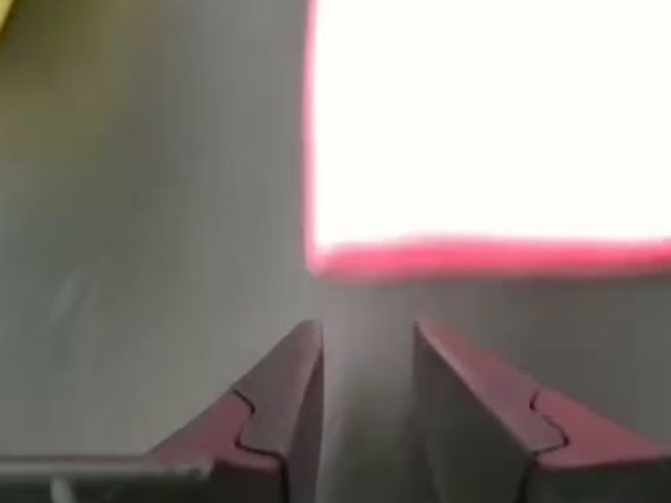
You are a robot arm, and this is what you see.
If you stretched a string from the spot at pixel (525,427) straight to the spot at pixel (270,280), how long would it be in centimeters? Format: JSON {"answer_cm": 11.5}
The spot at pixel (270,280) and the spot at pixel (525,427): which of them is farther from the lens? Format: JSON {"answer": "spot at pixel (270,280)"}
I'm checking: the spot at pixel (455,492) further than 5 cm from the camera? Format: JSON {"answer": true}
What's the range from the camera to the spot at pixel (656,418) in centimeters? Format: JSON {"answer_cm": 14.5}
how far away is the spot at pixel (633,242) from the camera in this shot
Measure in centimeters. Format: JSON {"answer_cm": 16.7}
From the camera, how far is the spot at pixel (606,392) in centimeters? Format: JSON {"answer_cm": 14.9}
How far from the spot at pixel (606,392) is the spot at pixel (312,392) in centimeters? Format: JSON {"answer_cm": 10.6}
Work out how far the spot at pixel (656,418) is from the spot at pixel (455,492). Measure in centimeters. Format: JSON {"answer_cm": 9.1}
